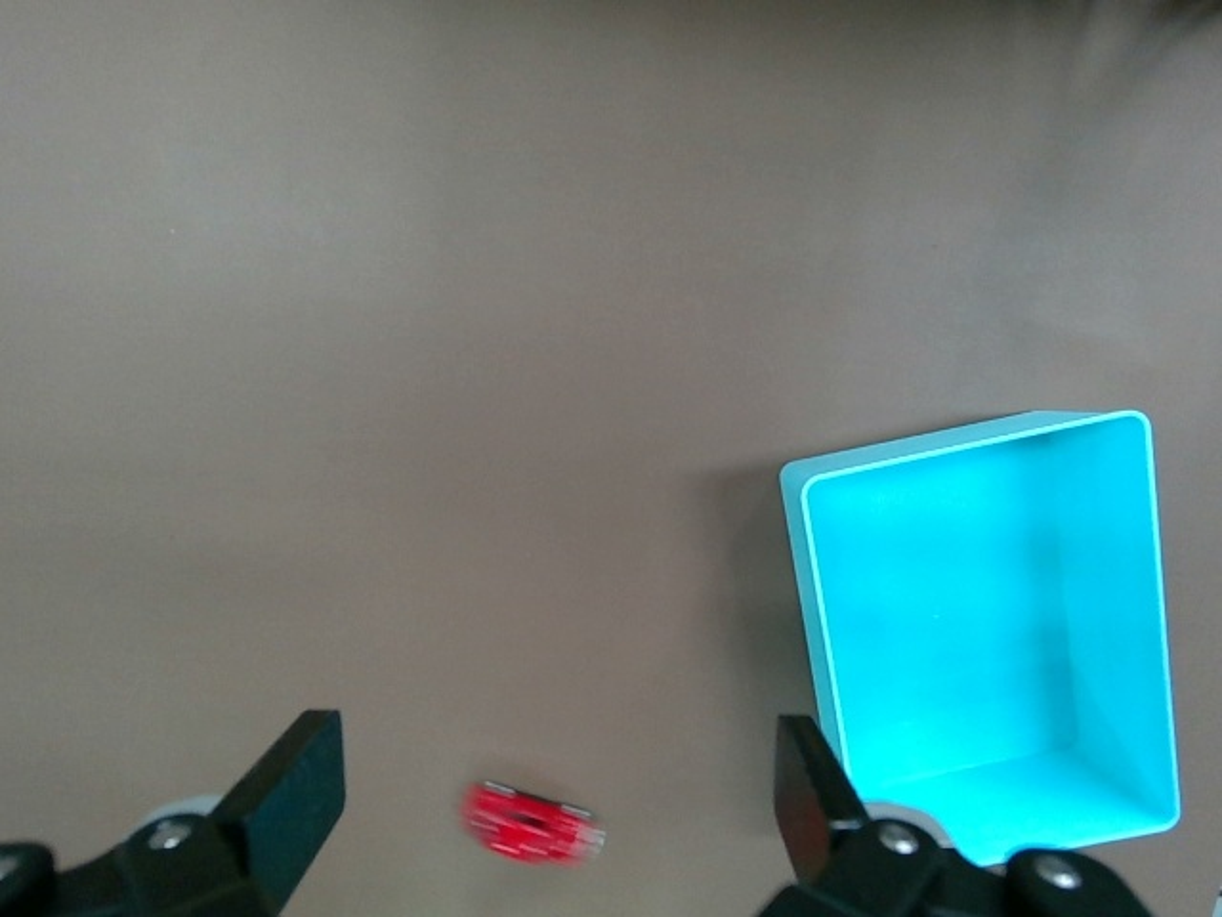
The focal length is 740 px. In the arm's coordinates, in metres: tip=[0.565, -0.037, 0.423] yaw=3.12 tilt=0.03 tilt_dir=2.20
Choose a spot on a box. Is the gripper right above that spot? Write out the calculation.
Box: at (965, 446)
Where the gripper would land: (586, 462)
Gap right in the image ≈ 0.260 m
Gap up in the image ≈ 0.020 m
Image right, in the arm's axes = (cos(yaw), sin(yaw)) = (cos(3.12), sin(3.12)) = (-1.000, 0.022)
Image up, in the arm's axes = (-sin(yaw), cos(yaw)) = (-0.022, -1.000)
Move = gap right × image right + gap up × image up = 0.260 × (-1.000, 0.022) + 0.020 × (-0.022, -1.000) = (-0.260, -0.014) m
Goal = tip + move = (0.565, -0.037) + (-0.260, -0.014) = (0.305, -0.051) m
Distance to move = √((-0.260)² + (-0.014)²) = 0.260 m
Lined up (within 0.02 m)? 0.260 ≥ 0.02, so no
